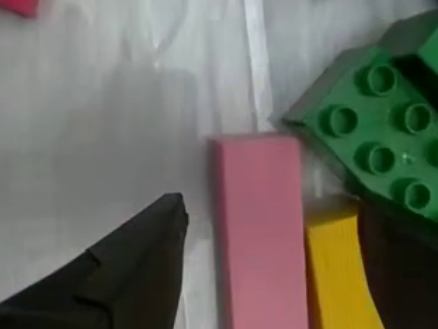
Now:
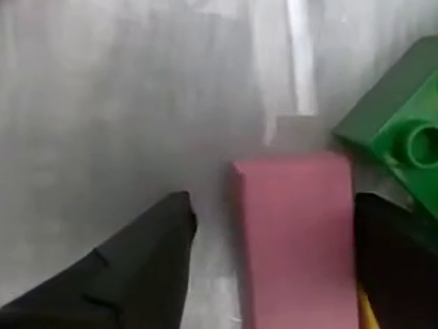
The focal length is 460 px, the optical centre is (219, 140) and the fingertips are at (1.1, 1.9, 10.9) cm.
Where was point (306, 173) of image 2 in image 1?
[265, 146]
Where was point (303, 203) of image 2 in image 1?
[263, 163]
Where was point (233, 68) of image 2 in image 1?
[209, 71]
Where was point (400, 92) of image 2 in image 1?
[327, 86]
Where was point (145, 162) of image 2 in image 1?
[147, 141]
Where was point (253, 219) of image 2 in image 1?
[228, 180]
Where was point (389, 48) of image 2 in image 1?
[322, 57]
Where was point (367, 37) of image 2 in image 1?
[305, 49]
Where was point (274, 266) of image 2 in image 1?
[243, 212]
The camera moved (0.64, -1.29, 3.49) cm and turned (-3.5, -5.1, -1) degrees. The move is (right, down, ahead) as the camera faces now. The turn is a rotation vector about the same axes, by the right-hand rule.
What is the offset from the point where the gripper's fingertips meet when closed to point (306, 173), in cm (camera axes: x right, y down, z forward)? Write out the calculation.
In image 1: (265, 146)
Lens distortion: small
With the camera's turn undone = (265, 146) rotated by (3.5, 5.1, 1) degrees = (307, 119)
Shift in y = 119 − 173 = -54 px
Pixels from centre = 119 − 140 = -21 px
Depth = (focal length × move down − pixels from centre × move ahead) / shift = (460 × (-1.29) − (-21) × 3.49) / (-54) = (-593.4 − (-73.29)) / (-54) = -520.11 / (-54) = 9.6 cm
Right of the camera = (x − centre x) × depth / focal length = (306 − 219) × 9.6 / 460 = 1.8 cm
Down from the camera = (y − centre y) × depth / focal length = (173 − 140) × 9.6 / 460 = 0.7 cm
From the fingertips = (right, down, depth) − fingertips = (1.8, 0.7, 9.6) − (1.1, 1.9, 10.9) = (0.7, -1.2, -1.3) cm
Is that point where the fingertips would close? maybe
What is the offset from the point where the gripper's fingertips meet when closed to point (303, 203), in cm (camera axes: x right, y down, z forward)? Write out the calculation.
In image 1: (263, 163)
Lens distortion: small
With the camera's turn undone = (263, 163) rotated by (3.5, 5.1, 1) degrees = (305, 136)
Shift in y = 136 − 203 = -67 px
Pixels from centre = 136 − 140 = -4 px
Depth = (focal length × move down − pixels from centre × move ahead) / shift = (460 × (-1.29) − (-4) × 3.49) / (-67) = (-593.4 − (-13.96)) / (-67) = -579.44 / (-67) = 8.6 cm
Right of the camera = (x − centre x) × depth / focal length = (303 − 219) × 8.6 / 460 = 1.6 cm
Down from the camera = (y − centre y) × depth / focal length = (203 − 140) × 8.6 / 460 = 1.2 cm
From the fingertips = (right, down, depth) − fingertips = (1.6, 1.2, 8.6) − (1.1, 1.9, 10.9) = (0.5, -0.7, -2.3) cm
Is that point where the fingertips would close? maybe
